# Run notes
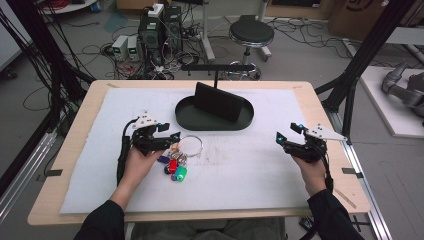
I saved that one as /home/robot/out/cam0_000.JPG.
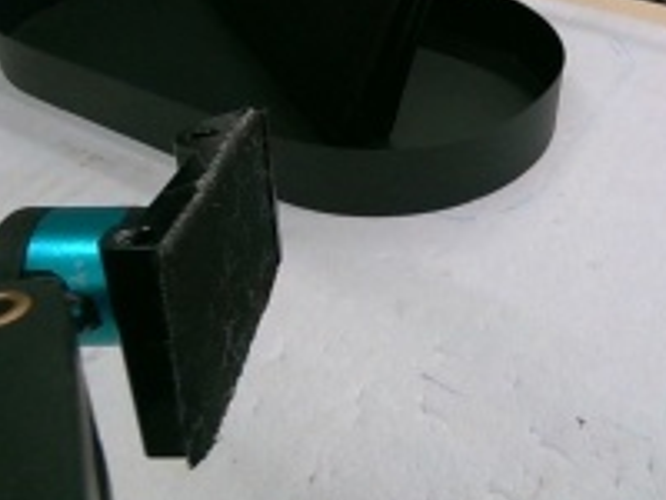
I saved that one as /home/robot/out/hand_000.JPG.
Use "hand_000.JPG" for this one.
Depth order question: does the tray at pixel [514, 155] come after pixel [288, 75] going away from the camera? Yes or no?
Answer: No.
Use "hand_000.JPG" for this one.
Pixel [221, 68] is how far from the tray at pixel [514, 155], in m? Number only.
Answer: 0.163
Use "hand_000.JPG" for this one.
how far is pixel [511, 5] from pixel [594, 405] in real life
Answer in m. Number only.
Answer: 0.207
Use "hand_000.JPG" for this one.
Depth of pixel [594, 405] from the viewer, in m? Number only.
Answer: 0.198
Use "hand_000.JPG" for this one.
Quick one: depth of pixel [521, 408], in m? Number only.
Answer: 0.200
